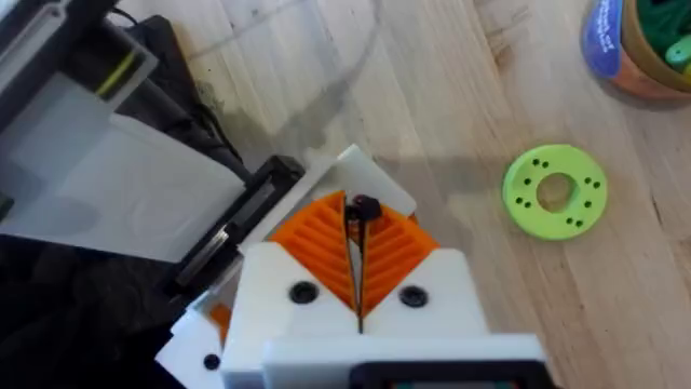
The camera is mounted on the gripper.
The green perforated disc appears at a camera distance of 37.8 centimeters.
A gripper closing on the green perforated disc needs an opening of about 9.0 centimeters.
The distance from the camera to the bucket comes out to 28.6 centimeters.
